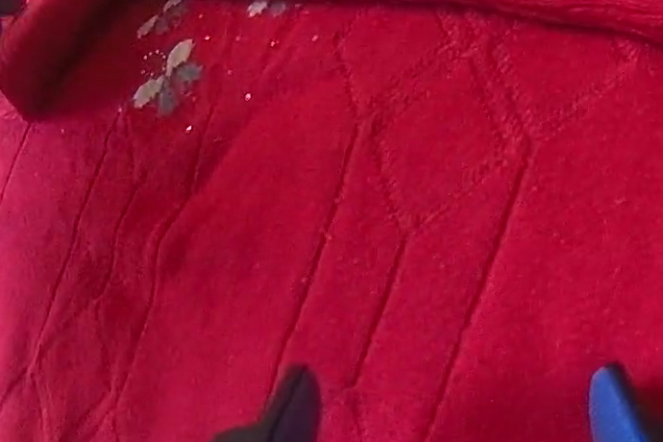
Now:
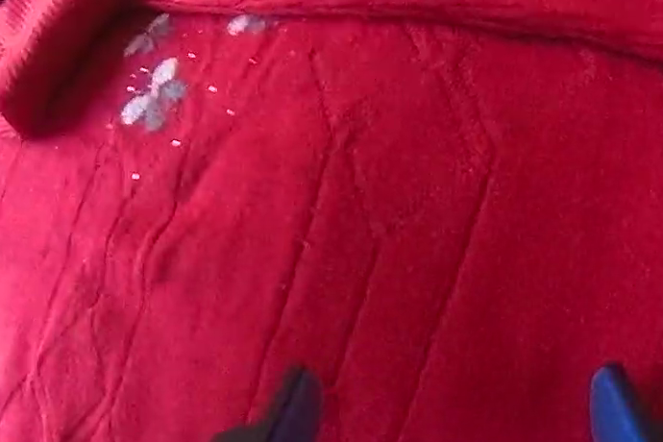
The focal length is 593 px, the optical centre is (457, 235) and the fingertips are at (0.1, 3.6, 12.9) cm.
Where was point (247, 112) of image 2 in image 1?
[267, 97]
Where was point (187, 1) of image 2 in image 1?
out of view
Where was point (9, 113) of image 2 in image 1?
[11, 93]
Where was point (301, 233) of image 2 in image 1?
[323, 225]
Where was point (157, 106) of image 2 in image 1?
[170, 89]
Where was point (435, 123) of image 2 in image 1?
[468, 113]
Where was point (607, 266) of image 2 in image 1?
[647, 267]
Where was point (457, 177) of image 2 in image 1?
[491, 169]
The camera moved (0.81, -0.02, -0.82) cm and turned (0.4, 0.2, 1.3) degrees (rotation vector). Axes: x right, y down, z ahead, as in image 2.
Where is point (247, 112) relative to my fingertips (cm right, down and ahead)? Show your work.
Same point in image 1: (267, 97)
Lens distortion: too large to triangulate
Estimated depth ≈ 19.8 cm
Right of the camera ≈ -7.5 cm
Down from the camera ≈ -4.4 cm
Offset = (right, down, depth) − fingertips = (-7.5, -4.4, 19.8) − (0.1, 3.6, 12.9) = (-7.6, -8.0, 6.9) cm
Between the fingers? no
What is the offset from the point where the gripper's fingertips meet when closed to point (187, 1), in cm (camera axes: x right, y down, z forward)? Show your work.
Same point in image 1: out of view, so can't triangulate
Estimated depth ≈ 21.5 cm
Right of the camera ≈ -11.3 cm
Down from the camera ≈ -9.8 cm
Offset = (right, down, depth) − fingertips = (-11.3, -9.8, 21.5) − (0.1, 3.6, 12.9) = (-11.4, -13.4, 8.6) cm
Between the fingers? no
